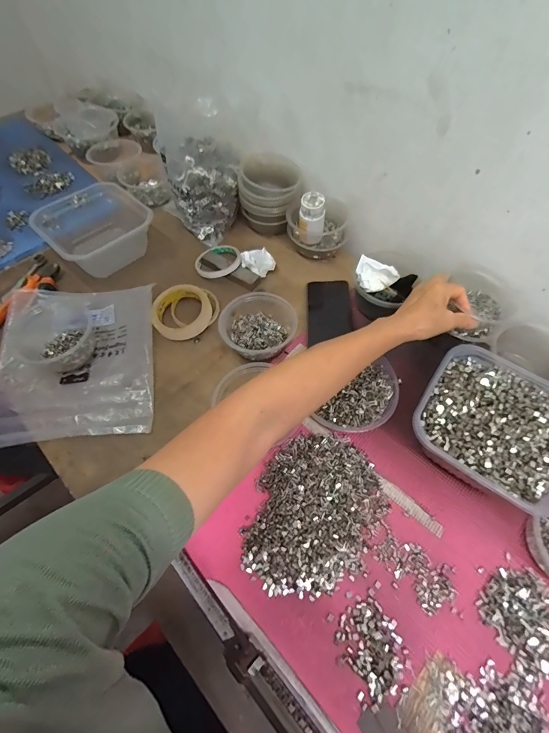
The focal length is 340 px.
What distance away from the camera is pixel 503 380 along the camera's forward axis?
43.1 cm

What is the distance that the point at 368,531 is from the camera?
41.1 centimetres

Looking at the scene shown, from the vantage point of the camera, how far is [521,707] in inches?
13.05

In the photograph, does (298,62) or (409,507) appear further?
(298,62)

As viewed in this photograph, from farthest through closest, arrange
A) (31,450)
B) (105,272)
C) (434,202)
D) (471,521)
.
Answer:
(31,450) > (105,272) > (434,202) > (471,521)

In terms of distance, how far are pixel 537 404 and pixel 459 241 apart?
25.6 centimetres

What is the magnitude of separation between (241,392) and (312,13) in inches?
20.83

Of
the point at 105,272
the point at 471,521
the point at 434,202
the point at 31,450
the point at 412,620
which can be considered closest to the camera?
the point at 412,620

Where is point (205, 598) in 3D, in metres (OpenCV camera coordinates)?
(-0.074, 0.249, 0.373)

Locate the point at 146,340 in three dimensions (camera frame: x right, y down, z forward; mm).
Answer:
(-203, -42, 541)

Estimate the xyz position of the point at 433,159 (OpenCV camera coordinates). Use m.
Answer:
(0.227, -0.295, 0.472)

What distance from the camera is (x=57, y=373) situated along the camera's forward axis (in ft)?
1.708

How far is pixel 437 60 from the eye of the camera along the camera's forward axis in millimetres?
396

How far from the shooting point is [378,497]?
0.431 m

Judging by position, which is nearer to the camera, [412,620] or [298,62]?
[412,620]

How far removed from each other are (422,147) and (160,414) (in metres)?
0.538

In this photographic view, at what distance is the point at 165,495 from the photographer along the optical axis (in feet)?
0.803

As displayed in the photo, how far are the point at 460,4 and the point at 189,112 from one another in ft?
1.461

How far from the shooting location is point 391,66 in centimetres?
43.5

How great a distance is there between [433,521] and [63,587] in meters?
0.394

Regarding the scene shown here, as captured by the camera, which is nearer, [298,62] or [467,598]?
[467,598]

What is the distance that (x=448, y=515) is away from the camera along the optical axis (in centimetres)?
41.8

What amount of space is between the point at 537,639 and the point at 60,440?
0.606m
